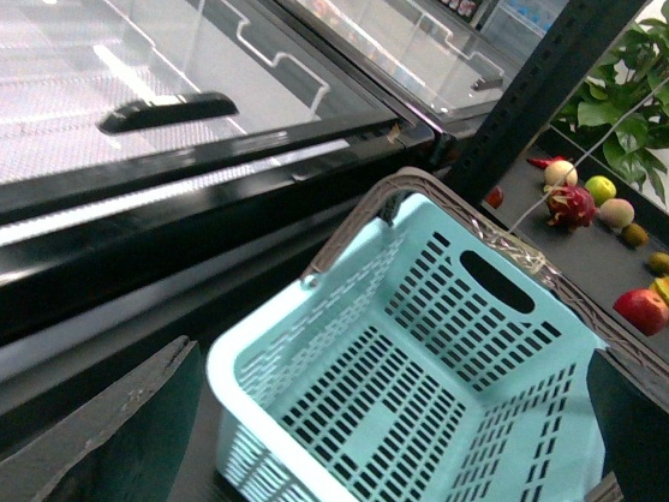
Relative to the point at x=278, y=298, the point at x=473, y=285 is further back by 22.2 centimeters.
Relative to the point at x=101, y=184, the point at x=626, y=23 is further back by 21.1 centimeters.
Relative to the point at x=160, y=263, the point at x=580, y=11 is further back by 17.8 centimeters.
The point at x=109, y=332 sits 45.0 centimeters from the camera.
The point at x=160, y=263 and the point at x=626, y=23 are 68.1 centimeters apart.
